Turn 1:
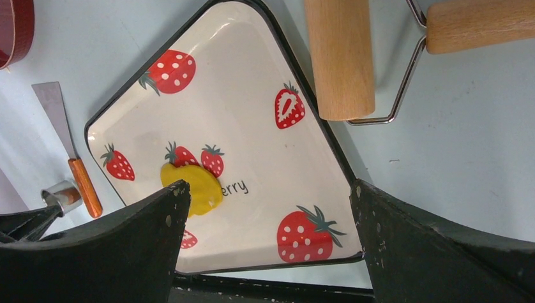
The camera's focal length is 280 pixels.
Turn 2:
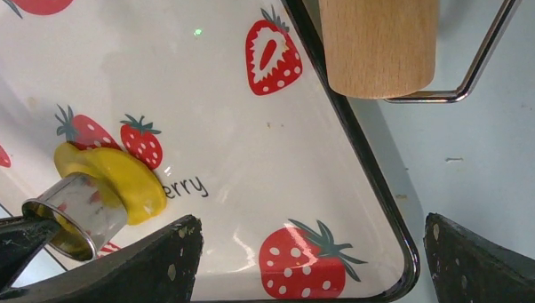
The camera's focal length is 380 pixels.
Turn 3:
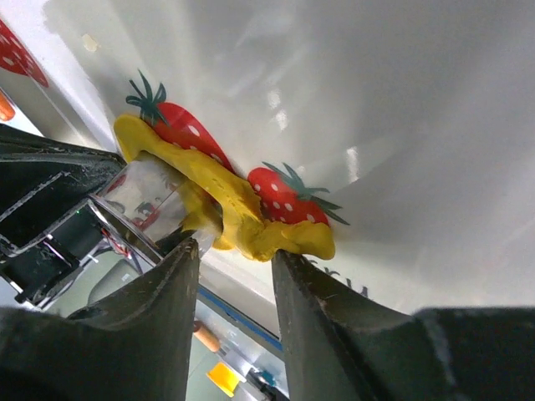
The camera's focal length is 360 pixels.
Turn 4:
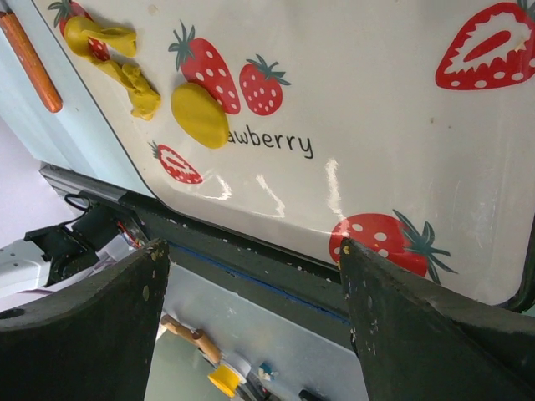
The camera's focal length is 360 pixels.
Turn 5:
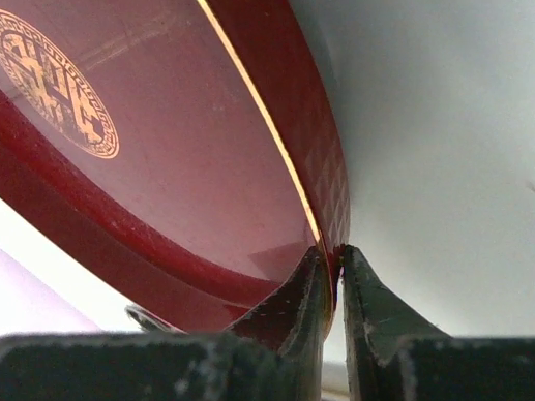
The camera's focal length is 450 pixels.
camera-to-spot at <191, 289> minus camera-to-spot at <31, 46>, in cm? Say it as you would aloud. Eight centimetres.
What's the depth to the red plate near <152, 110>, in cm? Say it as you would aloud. Eighteen centimetres.
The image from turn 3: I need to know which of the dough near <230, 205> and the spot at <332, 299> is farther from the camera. The dough near <230, 205>.
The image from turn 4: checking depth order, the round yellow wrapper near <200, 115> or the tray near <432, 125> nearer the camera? The tray.
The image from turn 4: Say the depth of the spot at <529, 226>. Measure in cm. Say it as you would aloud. Seventeen centimetres.
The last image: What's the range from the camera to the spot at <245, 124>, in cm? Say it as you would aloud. Fifteen centimetres.
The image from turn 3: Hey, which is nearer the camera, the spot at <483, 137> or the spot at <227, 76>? The spot at <483, 137>.
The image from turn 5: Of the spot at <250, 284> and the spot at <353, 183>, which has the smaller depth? The spot at <353, 183>.
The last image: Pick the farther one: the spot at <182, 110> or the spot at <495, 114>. The spot at <182, 110>.
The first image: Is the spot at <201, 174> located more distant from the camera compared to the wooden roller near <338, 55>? Yes.
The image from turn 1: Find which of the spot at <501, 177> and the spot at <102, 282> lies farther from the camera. The spot at <501, 177>.
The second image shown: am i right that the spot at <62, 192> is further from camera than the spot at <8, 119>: No.
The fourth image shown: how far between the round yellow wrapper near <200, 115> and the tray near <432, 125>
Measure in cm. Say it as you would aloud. Sixteen centimetres.
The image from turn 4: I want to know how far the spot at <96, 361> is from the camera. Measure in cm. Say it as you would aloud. Eight centimetres.
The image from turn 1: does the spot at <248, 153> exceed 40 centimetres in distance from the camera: No.
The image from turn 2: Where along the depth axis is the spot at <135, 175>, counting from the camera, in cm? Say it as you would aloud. Twenty-seven centimetres.
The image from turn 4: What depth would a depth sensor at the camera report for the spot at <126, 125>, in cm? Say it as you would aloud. Thirty-five centimetres.
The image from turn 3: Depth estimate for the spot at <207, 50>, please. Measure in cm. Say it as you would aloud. Nine centimetres.
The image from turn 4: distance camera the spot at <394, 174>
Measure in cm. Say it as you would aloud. Twenty centimetres.
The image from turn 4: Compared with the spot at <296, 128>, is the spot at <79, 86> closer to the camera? No.
